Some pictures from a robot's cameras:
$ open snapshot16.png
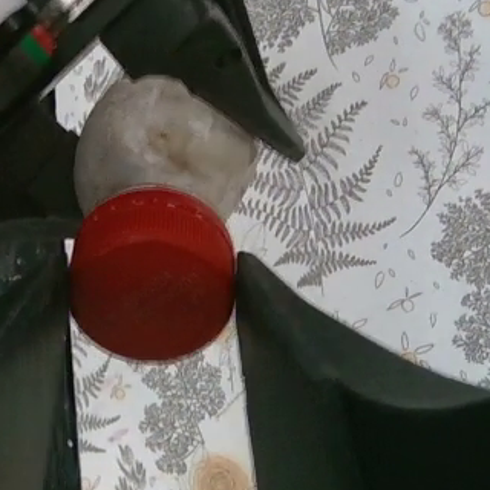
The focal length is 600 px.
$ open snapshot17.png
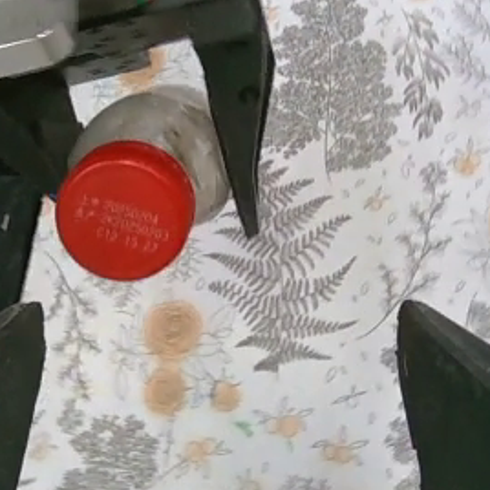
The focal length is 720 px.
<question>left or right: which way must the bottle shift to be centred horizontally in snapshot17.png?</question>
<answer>right</answer>
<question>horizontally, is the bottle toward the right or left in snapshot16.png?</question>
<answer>left</answer>
